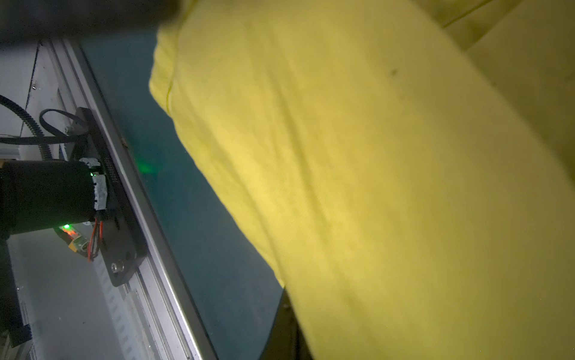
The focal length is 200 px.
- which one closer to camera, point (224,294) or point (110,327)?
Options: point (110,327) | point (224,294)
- point (224,294)
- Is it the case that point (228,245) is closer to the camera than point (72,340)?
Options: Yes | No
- Yes
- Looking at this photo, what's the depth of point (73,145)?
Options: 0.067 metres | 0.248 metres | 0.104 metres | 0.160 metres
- 0.248 metres
